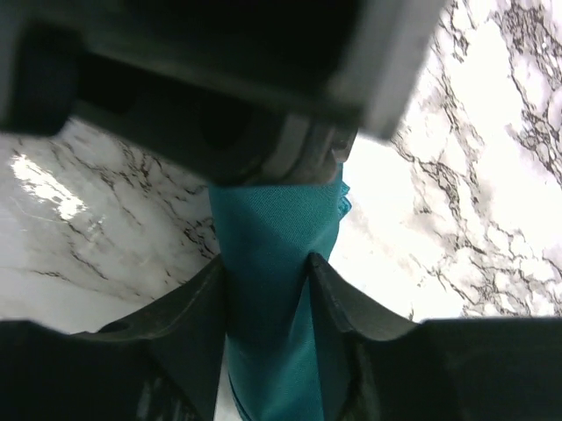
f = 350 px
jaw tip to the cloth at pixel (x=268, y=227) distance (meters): 0.032
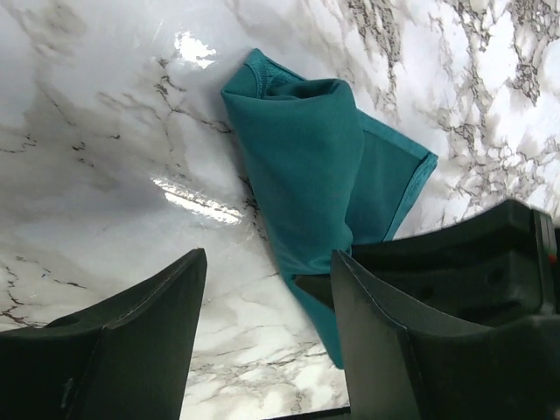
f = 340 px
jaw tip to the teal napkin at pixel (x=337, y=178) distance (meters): 0.046
